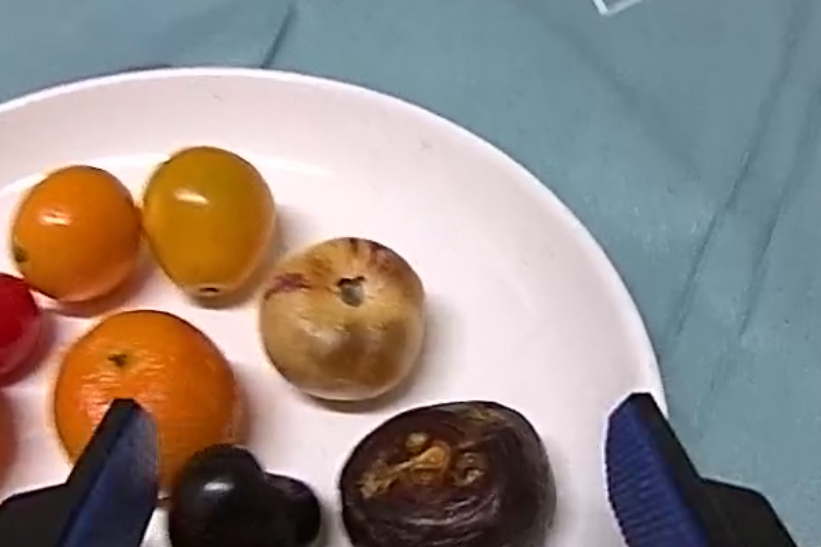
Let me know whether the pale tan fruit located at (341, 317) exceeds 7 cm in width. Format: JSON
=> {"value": false}
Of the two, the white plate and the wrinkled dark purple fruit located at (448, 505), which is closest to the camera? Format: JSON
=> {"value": "wrinkled dark purple fruit"}
